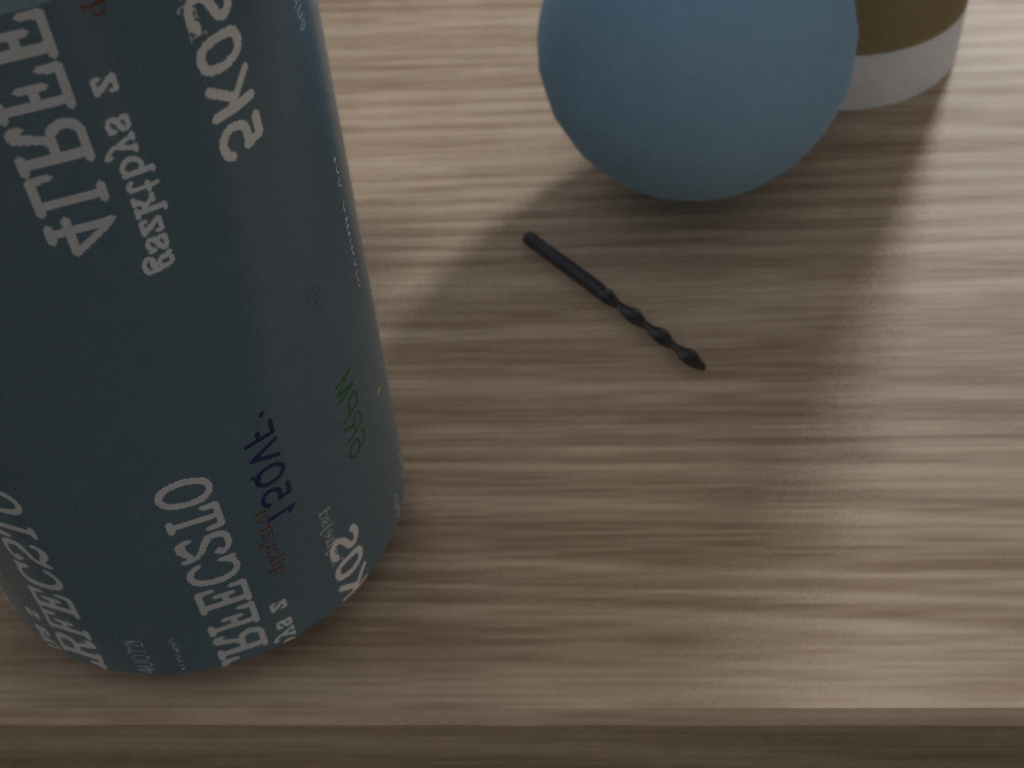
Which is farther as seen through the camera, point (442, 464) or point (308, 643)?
point (442, 464)

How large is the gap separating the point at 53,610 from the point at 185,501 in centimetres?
3.8

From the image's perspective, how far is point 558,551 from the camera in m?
0.233

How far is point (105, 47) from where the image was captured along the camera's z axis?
13.6 cm

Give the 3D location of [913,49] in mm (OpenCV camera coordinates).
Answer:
(93, -78, 307)

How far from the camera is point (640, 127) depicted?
25.9 centimetres

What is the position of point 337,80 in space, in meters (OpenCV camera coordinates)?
(-0.044, -0.077, 0.338)

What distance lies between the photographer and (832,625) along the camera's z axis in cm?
22.0

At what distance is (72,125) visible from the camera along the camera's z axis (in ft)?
0.459

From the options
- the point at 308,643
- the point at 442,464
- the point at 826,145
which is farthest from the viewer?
the point at 826,145

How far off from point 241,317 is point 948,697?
125 mm

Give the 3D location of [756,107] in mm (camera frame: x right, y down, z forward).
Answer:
(47, -53, 254)

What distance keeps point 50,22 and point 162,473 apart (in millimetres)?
68

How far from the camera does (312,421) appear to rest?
0.628ft

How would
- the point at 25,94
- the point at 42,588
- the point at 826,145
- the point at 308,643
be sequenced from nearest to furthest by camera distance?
1. the point at 25,94
2. the point at 42,588
3. the point at 308,643
4. the point at 826,145

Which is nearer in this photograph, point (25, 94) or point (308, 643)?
point (25, 94)

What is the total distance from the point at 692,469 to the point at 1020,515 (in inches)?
2.27

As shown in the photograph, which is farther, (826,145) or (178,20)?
(826,145)

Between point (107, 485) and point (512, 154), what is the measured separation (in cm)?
15.9

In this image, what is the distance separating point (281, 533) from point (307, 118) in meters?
0.065

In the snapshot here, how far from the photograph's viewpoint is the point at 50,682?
22.1cm

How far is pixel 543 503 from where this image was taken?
241mm

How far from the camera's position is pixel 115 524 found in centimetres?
18.5
